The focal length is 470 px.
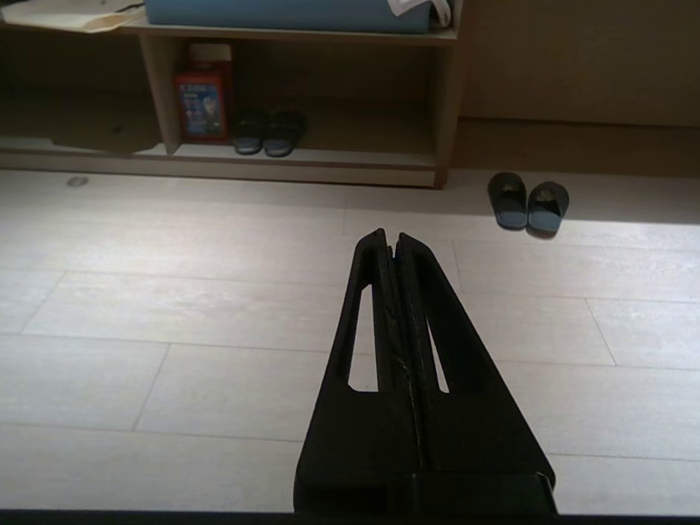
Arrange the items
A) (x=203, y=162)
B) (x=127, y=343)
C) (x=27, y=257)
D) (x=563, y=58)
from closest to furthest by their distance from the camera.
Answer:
(x=127, y=343) < (x=27, y=257) < (x=203, y=162) < (x=563, y=58)

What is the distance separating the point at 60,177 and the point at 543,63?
164.2 centimetres

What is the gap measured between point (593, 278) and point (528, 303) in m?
0.21

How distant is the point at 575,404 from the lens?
34.04 inches

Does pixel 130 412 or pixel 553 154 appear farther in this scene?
pixel 553 154

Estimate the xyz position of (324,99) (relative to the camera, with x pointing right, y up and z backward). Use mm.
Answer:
(-95, 593, -1708)

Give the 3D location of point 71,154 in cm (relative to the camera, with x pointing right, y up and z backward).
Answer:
(-83.3, 32.1, -140.2)

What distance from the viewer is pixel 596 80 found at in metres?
1.68

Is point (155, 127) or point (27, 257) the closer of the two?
point (27, 257)

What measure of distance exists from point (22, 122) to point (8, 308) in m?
0.82

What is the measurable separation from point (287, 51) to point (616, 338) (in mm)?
1363

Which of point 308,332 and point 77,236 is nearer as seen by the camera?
point 308,332

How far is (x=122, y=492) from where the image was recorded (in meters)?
0.73

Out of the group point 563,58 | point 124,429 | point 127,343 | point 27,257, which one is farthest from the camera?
point 563,58

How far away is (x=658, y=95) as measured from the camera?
5.566 feet

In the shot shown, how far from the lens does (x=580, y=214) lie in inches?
52.56

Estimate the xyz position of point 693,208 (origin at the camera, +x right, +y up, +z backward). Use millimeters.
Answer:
(1015, 159, -1362)

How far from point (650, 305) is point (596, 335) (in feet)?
0.60

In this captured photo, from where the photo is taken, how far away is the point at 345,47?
64.33 inches

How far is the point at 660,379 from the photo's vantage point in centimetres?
91.1

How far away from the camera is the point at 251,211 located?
1309mm

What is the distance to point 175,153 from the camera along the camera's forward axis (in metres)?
1.40

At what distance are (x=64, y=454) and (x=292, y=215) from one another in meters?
0.76
